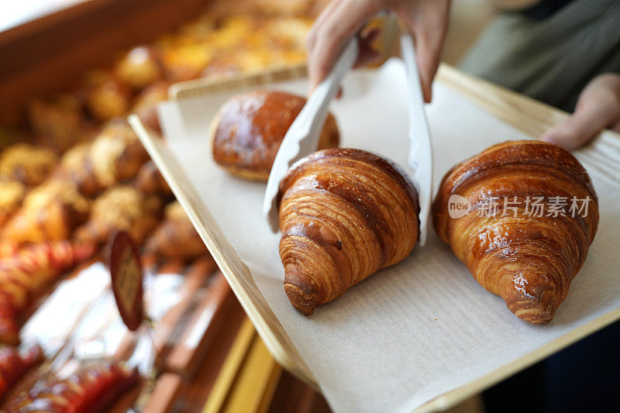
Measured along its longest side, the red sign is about 6.9 centimeters.
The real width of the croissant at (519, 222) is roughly 9.0 centimeters.
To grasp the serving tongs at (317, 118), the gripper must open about 10.7 centimeters.
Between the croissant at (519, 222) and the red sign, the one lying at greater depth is the red sign.
